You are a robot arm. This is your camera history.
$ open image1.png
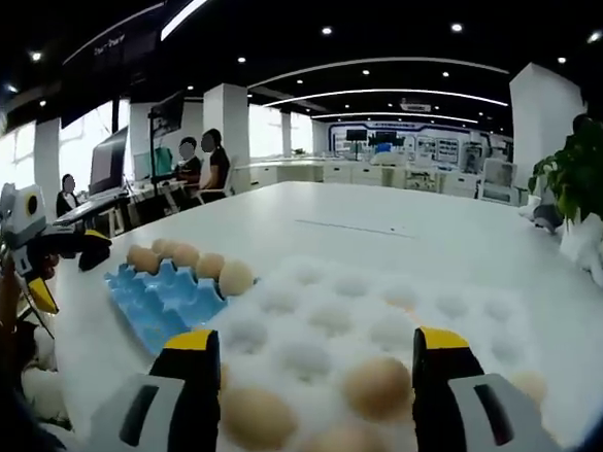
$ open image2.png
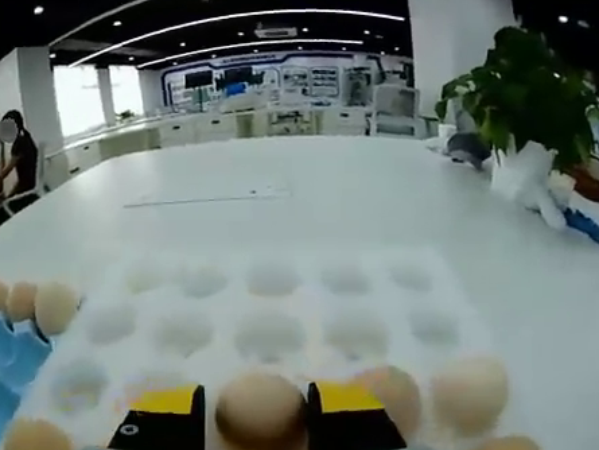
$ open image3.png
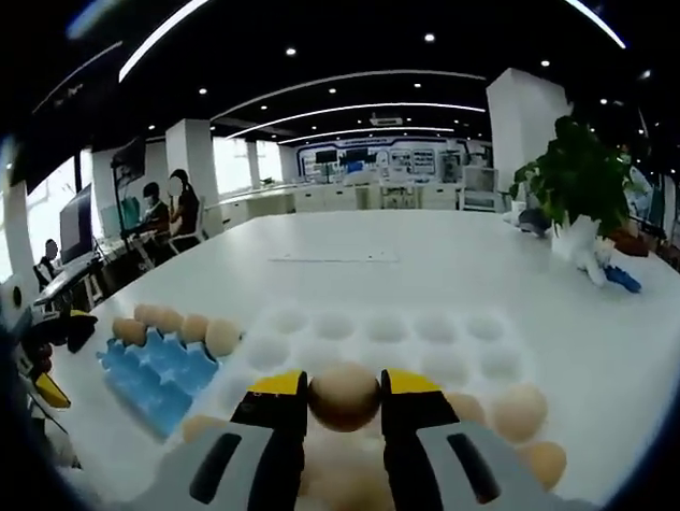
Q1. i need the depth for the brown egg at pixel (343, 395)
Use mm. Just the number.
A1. 89

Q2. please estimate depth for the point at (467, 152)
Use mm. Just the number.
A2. 5521

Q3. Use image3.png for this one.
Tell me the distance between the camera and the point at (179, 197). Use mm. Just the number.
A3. 1740

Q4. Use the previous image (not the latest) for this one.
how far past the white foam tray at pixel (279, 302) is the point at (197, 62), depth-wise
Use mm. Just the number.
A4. 5760

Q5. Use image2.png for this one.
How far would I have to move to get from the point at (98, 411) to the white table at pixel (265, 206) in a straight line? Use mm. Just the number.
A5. 343

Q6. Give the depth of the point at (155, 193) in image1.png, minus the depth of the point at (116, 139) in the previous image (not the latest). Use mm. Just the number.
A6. -1102

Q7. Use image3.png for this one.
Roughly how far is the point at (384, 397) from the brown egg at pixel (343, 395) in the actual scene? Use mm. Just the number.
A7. 18

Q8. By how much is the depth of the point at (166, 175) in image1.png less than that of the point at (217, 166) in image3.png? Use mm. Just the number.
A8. 3157

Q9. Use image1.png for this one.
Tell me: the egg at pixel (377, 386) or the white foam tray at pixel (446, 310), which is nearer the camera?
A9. egg

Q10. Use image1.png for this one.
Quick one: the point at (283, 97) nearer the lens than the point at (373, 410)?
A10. No.

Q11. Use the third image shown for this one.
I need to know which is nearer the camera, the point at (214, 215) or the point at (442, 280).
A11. point at (442, 280)

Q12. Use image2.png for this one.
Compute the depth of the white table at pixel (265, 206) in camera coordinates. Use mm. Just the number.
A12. 411

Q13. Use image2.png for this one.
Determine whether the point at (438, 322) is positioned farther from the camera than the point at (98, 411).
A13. Yes.

